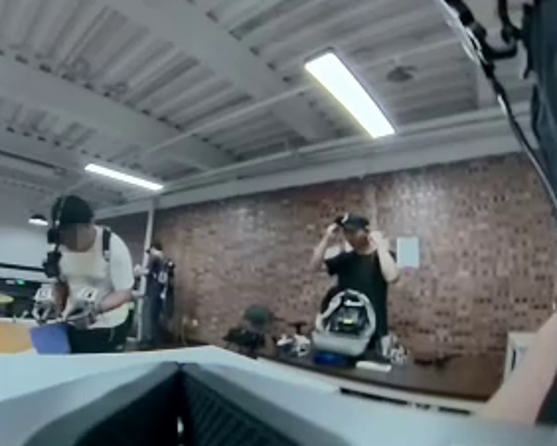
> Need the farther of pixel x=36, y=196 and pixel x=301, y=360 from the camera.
pixel x=36, y=196
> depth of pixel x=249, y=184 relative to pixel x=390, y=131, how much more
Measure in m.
approx. 1.74 m
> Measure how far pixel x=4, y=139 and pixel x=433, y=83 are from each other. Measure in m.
approx. 5.18 m
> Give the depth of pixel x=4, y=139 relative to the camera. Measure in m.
approx. 2.89 m
